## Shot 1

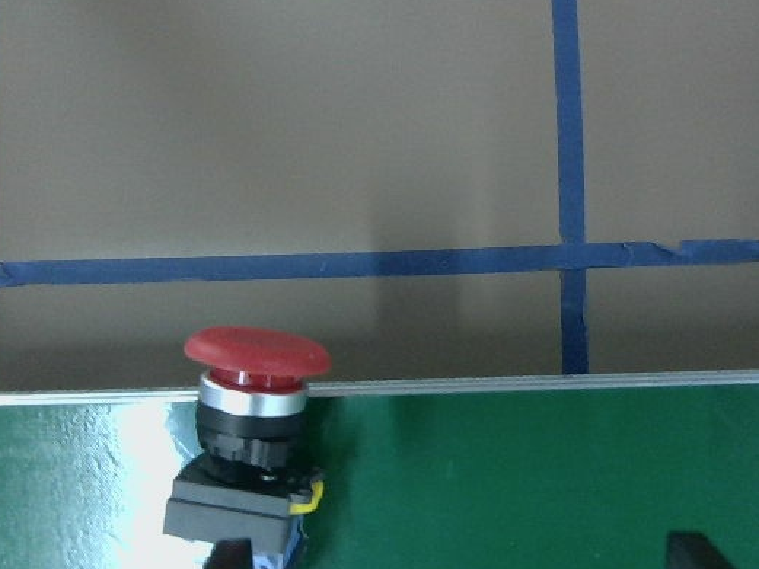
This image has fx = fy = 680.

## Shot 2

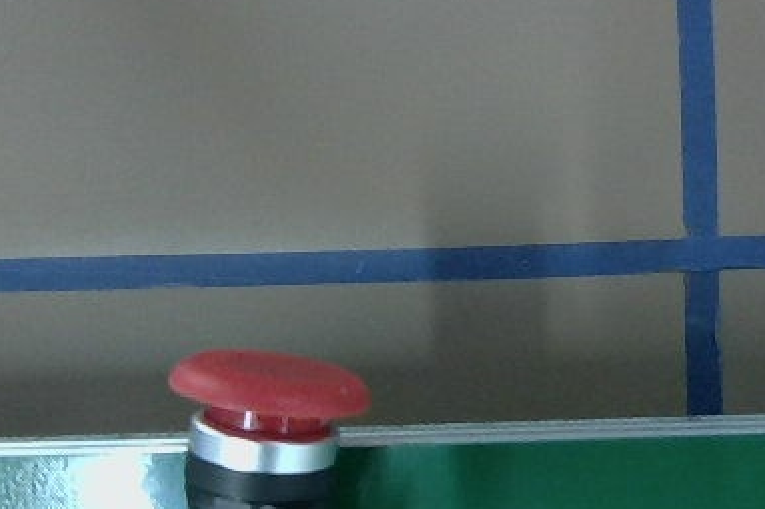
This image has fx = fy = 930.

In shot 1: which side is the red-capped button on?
left
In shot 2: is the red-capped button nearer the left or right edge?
left
